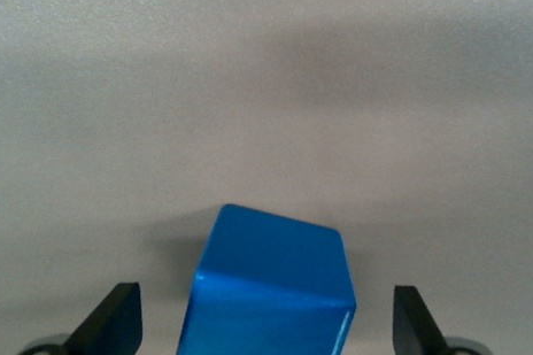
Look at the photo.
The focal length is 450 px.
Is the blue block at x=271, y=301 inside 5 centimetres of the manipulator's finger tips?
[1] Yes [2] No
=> 1
